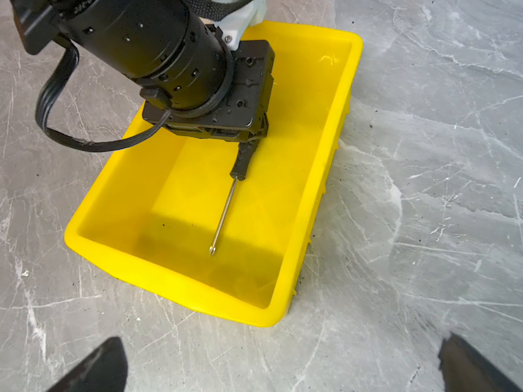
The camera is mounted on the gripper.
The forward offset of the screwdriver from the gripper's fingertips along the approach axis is 8.8in.
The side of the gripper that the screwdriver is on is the left.
